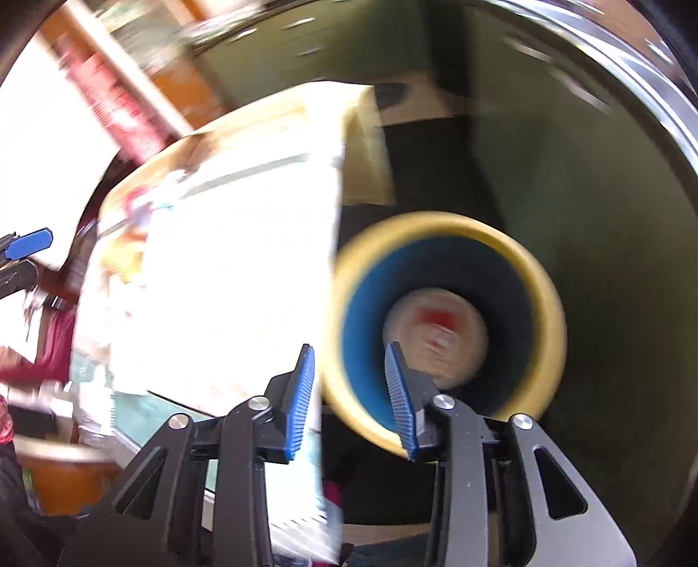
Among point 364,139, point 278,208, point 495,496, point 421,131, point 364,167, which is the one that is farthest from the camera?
point 421,131

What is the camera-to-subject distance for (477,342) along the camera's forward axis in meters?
0.324

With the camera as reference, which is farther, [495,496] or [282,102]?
[282,102]

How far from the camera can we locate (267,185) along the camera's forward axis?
27.6 cm

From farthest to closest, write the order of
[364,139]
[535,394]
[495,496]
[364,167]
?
[364,167], [364,139], [535,394], [495,496]

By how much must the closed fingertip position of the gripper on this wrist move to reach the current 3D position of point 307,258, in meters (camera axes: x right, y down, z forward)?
(-0.036, -0.063, 0.111)

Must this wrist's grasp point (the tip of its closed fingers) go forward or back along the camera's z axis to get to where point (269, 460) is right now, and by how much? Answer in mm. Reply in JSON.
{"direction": "back", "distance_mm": 64}

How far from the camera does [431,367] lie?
331mm

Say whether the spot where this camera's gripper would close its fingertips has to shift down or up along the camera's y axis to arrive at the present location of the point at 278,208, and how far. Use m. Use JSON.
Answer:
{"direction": "up", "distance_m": 0.117}

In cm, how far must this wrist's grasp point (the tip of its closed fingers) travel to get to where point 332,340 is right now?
11.9

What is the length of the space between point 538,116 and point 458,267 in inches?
18.67

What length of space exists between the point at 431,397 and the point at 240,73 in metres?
1.927

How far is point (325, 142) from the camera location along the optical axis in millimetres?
283

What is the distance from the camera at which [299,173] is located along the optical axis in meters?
0.267

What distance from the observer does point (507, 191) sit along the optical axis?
71.6cm

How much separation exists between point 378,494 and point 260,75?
2.216 m

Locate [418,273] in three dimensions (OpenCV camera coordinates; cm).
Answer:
(8.5, -1.7, 30.8)

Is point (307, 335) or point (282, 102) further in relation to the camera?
point (282, 102)

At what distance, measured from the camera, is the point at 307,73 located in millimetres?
1291

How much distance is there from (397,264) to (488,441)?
0.234 m

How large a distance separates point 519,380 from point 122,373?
1.583 feet

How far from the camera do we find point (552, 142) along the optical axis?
0.375 meters

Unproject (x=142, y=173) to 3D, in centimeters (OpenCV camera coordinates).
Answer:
(-43.0, -24.2, 40.9)

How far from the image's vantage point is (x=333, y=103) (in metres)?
0.310

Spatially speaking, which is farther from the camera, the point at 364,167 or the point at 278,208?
the point at 364,167

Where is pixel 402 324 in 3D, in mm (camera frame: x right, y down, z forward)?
(75, 49, 351)

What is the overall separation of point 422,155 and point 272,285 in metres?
1.102
